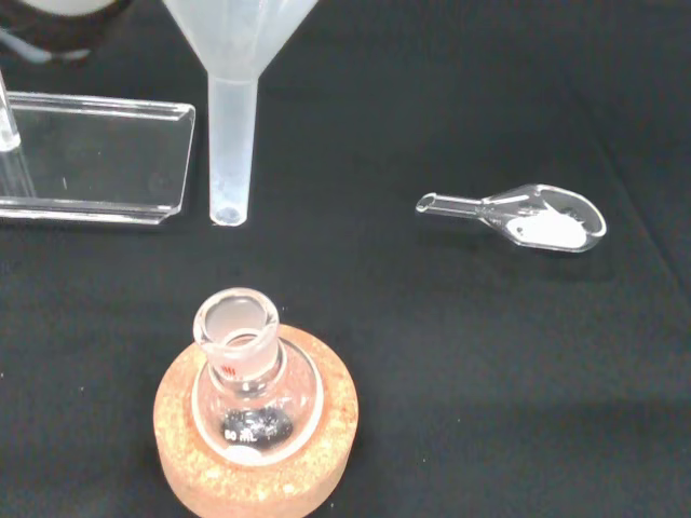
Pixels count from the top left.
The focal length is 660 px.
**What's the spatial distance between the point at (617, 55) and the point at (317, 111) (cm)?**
around 26.3 cm

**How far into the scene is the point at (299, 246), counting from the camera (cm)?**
around 34.4 cm

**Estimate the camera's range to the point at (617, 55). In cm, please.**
around 52.9 cm

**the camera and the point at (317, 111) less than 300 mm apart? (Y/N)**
N

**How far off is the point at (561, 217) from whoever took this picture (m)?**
around 0.359 m

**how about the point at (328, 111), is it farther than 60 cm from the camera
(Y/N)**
N

